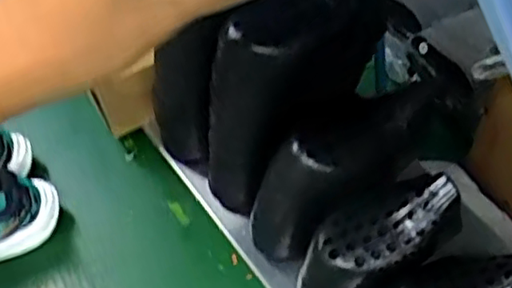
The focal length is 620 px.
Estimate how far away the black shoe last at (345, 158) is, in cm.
56.9
